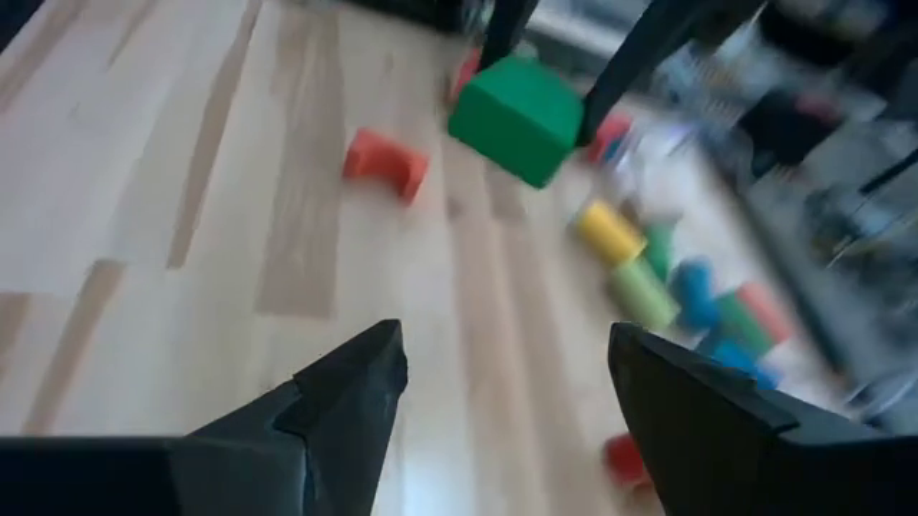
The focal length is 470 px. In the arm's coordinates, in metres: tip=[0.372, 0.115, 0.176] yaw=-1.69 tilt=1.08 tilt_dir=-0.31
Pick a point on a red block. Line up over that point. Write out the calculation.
Red block: at (380, 158)
Going straight down, the gripper lands at: (372, 505)
Error right in the image ≈ -0.029 m
Error up in the image ≈ 0.247 m
Image right, in the arm's axes = (cos(yaw), sin(yaw)) = (cos(-1.69), sin(-1.69)) = (-0.119, -0.993)
Image up, in the arm's axes = (-sin(yaw), cos(yaw)) = (0.993, -0.119)
Move = error right * image right + error up * image up = -0.029 * (-0.119, -0.993) + 0.247 * (0.993, -0.119) = (0.249, -0.001) m
Goal = tip + move = (0.372, 0.115) + (0.249, -0.001) = (0.621, 0.114) m
Distance to move = sqrt(0.249^2 + (-0.001)^2) = 0.249 m
Lined up already (within 0.02 m)? 0.249 >= 0.02, so no
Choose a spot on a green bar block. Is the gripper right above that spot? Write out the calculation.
Green bar block: at (740, 327)
Going straight down, the gripper lands at: (372, 505)
Error right in the image ≈ 0.297 m
Error up in the image ≈ 0.155 m
Image right, in the arm's axes = (cos(yaw), sin(yaw)) = (cos(-1.69), sin(-1.69)) = (-0.119, -0.993)
Image up, in the arm's axes = (-sin(yaw), cos(yaw)) = (0.993, -0.119)
Move = error right * image right + error up * image up = 0.297 * (-0.119, -0.993) + 0.155 * (0.993, -0.119) = (0.119, -0.313) m
Goal = tip + move = (0.372, 0.115) + (0.119, -0.313) = (0.491, -0.198) m
Distance to move = sqrt(0.119^2 + (-0.313)^2) = 0.335 m
Lined up (within 0.02 m)? 0.335 >= 0.02, so no
